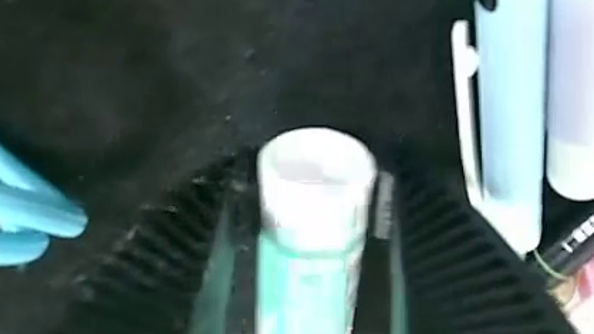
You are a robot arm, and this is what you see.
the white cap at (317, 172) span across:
0.02 m
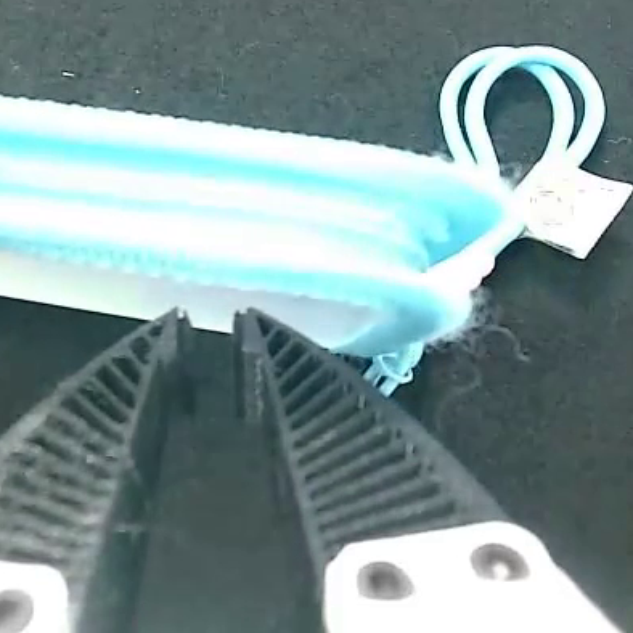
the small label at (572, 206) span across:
0.03 m
